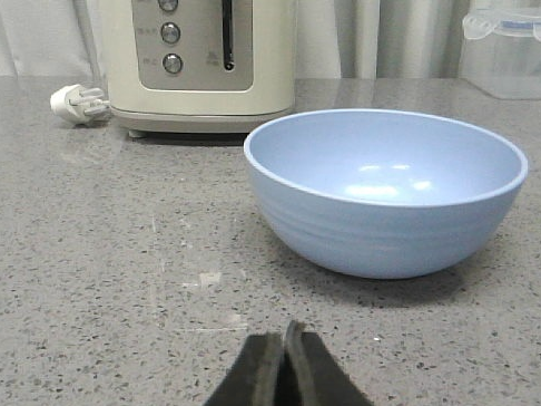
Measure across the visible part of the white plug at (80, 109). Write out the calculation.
True size ≈ 3.3 cm
Edges: (80, 85), (80, 124)
Size in the image = 124 - 85 = 39 px
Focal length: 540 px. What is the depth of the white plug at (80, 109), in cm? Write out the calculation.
Depth = focal length × true size / size in the image = 540 × 3.3 / 39 = 45.7 cm
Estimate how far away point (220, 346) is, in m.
0.221
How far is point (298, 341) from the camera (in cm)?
11.3
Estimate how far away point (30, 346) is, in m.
0.219
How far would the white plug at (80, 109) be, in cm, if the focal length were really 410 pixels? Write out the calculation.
Depth = focal length × true size / size in the image = 410 × 3.3 / 39 = 34.7 cm
